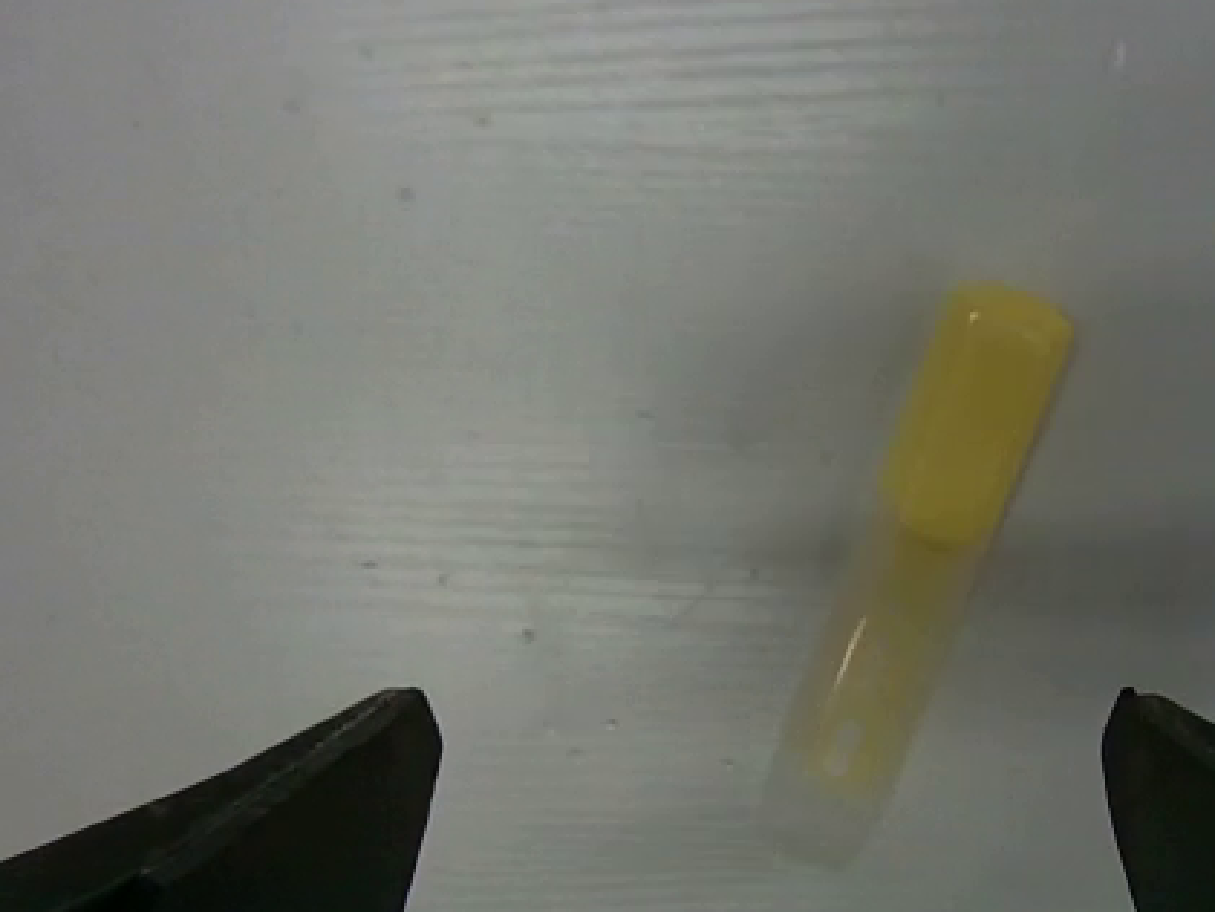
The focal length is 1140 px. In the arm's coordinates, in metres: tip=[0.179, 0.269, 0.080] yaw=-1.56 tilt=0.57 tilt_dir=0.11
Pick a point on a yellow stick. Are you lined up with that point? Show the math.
Yellow stick: at (919, 570)
Spot straight below the gripper: (797, 556)
Offset right in the image ≈ 0.023 m
Offset up in the image ≈ -0.001 m
Image right, in the arm's axes = (cos(yaw), sin(yaw)) = (cos(-1.56), sin(-1.56)) = (0.011, -1.000)
Image up, in the arm's axes = (-sin(yaw), cos(yaw)) = (1.000, 0.011)
Move = offset right × image right + offset up × image up = 0.023 × (0.011, -1.000) + (-0.001) × (1.000, 0.011) = (-0.001, -0.023) m
New position = tip + move = (0.179, 0.269) + (-0.001, -0.023) = (0.178, 0.246) m
Distance to move = √((-0.001)² + (-0.023)²) = 0.023 m
Lined up (within 0.02 m)? 0.023 ≥ 0.02, so no
